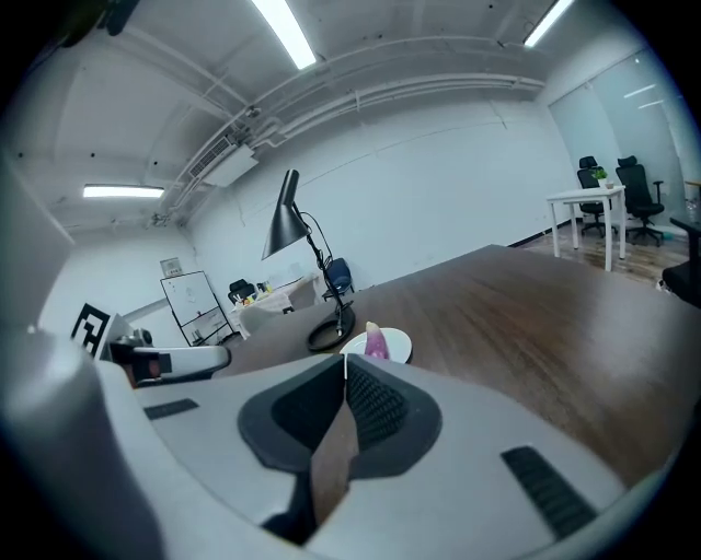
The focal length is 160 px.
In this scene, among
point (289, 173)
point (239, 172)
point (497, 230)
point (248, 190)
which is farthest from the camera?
point (248, 190)

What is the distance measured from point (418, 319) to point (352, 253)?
225.6 centimetres

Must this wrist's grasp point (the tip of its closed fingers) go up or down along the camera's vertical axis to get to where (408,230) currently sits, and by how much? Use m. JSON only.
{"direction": "up", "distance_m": 0.756}

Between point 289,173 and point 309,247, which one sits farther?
point 309,247

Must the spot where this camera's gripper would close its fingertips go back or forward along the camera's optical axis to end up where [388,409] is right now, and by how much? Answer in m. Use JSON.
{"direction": "back", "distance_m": 0.042}

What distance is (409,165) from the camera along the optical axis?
83.55 inches

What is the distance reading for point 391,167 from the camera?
2.181 metres

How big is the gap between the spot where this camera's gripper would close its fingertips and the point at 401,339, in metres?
0.262

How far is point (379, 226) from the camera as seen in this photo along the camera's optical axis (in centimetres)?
240.8

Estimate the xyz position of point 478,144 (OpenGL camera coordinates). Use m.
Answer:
(2.039, 2.099, -1.792)

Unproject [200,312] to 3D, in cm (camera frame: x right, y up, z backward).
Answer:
(-311.1, -73.6, -275.9)

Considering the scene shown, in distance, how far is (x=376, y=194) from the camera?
2310mm

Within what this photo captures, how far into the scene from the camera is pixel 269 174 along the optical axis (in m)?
2.511

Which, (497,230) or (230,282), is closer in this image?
(497,230)

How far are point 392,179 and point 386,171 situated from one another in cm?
17.1

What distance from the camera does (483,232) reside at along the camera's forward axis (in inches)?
82.64

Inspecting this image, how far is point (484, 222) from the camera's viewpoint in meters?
2.062

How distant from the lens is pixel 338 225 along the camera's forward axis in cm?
251.9

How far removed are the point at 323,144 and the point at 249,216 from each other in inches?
72.72

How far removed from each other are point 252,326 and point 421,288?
1.493 metres

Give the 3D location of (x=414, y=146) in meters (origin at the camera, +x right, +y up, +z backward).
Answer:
(0.995, 2.002, -2.033)

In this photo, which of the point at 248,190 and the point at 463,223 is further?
the point at 248,190

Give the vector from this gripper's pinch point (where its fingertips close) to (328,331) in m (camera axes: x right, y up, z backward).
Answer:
(-0.058, -0.117, -0.390)

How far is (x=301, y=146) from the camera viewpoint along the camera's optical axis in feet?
7.577

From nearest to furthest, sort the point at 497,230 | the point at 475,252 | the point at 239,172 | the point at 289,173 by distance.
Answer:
the point at 289,173 < the point at 475,252 < the point at 497,230 < the point at 239,172

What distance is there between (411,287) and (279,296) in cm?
157.8

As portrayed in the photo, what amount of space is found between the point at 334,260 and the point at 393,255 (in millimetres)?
923
